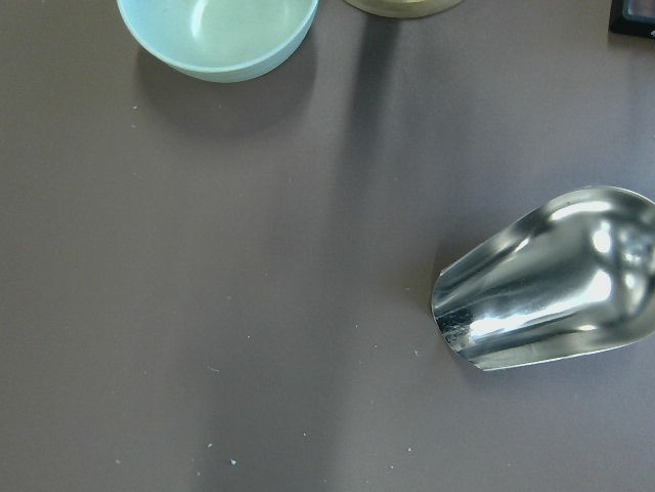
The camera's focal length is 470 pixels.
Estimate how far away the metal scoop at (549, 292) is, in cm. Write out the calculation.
Actual span ≈ 9.3 cm
Edge pixels: (534, 210), (562, 358)
Span in pixels = √((562 − 534)² + (358 − 210)²) = 151 px
Depth = focal length × actual span / span in pixels = 470 × 9.3 / 151 = 28.9 cm
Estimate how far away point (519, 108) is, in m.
0.33
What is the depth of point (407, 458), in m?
0.31
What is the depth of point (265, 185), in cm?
33.7
